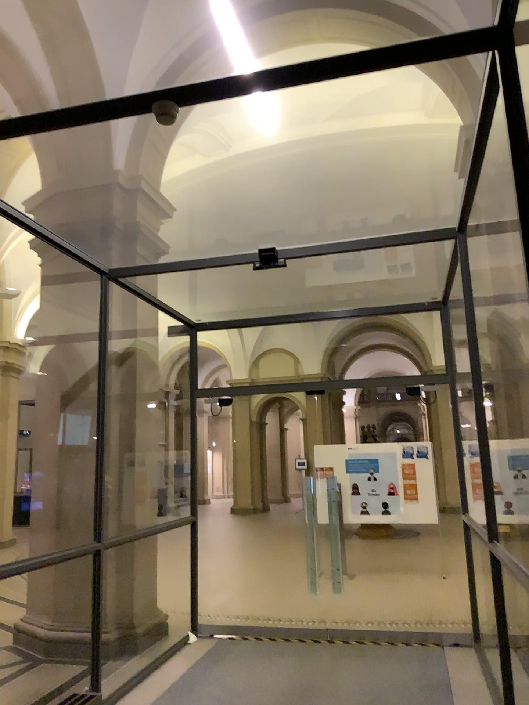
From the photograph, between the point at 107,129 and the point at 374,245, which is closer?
the point at 107,129

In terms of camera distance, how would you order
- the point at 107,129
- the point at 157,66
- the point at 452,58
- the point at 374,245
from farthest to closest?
1. the point at 374,245
2. the point at 107,129
3. the point at 157,66
4. the point at 452,58

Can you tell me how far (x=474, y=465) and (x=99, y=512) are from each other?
8.79 feet

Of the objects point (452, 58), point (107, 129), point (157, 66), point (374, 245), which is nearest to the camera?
point (452, 58)

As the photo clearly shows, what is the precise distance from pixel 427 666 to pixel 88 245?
163 inches

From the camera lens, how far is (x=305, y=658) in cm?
486

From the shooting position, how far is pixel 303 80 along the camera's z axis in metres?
2.38

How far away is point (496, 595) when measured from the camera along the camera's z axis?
357 cm

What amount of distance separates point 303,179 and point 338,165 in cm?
24

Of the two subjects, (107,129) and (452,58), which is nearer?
(452,58)

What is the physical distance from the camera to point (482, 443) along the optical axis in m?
3.78

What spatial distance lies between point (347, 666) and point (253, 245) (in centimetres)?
342

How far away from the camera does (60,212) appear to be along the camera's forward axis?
3691 millimetres

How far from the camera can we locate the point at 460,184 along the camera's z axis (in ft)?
11.3

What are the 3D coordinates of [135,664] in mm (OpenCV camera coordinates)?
(-1051, 2612, 4801)

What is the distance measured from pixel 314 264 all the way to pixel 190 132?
1.98m

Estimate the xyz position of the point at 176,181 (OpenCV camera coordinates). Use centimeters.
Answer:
(-50, -94, 339)

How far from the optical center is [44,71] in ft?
7.79

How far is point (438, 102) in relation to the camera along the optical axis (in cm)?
273

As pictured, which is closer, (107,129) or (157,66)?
(157,66)

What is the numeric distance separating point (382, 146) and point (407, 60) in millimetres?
861

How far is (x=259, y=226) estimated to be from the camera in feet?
13.1

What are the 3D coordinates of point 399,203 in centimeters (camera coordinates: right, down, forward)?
(86, -89, 371)
